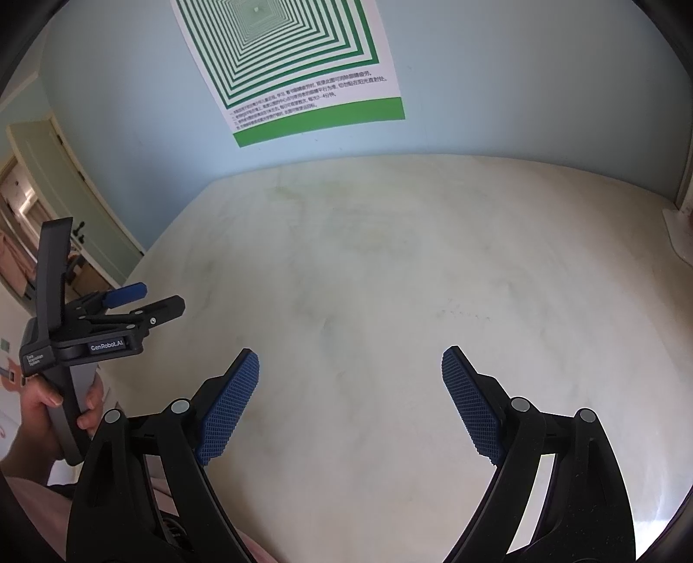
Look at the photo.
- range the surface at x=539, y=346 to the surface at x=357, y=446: 0.202 meters.
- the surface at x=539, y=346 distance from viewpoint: 0.211 meters.
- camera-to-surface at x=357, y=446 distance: 0.209 meters.
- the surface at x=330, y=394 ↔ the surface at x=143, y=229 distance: 1.439 meters.
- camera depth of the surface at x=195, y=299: 0.393 meters.
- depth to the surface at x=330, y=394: 0.248 meters.
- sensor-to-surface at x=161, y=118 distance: 0.594 meters.
